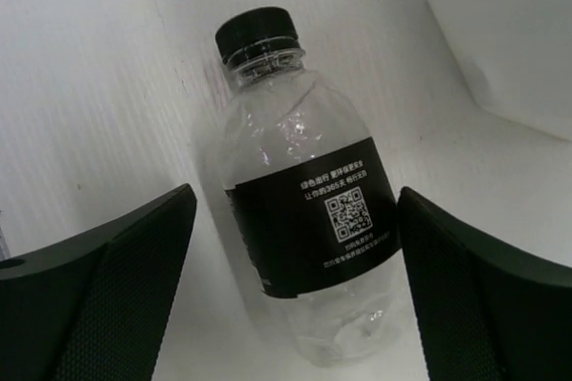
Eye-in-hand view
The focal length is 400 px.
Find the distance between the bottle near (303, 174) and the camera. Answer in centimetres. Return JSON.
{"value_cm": 12.8}
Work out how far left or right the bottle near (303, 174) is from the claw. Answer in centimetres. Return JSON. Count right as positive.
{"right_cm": 0.4}
